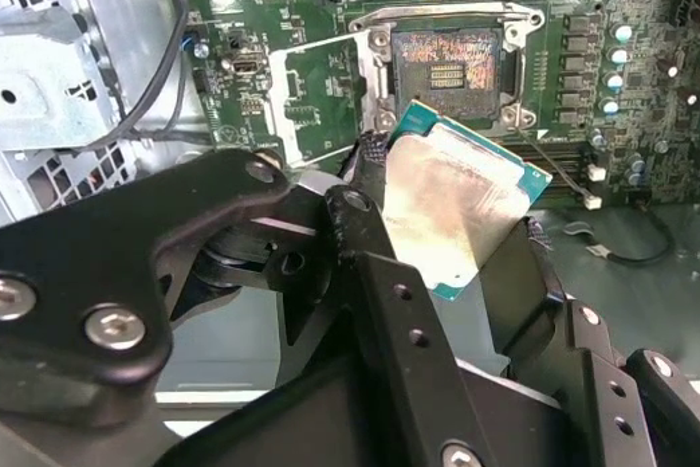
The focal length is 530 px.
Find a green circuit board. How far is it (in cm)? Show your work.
Pixel: (306, 61)
Edge pixels: (192, 61), (696, 61)
Apparent size = 696 - 192 = 504 px
Physical size ≈ 27.8 cm
Depth = focal length * physical size / apparent size = 530 * 27.8 / 504 = 29.2 cm
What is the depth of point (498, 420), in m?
0.08
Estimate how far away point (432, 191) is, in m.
0.14
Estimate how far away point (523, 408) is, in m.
0.08
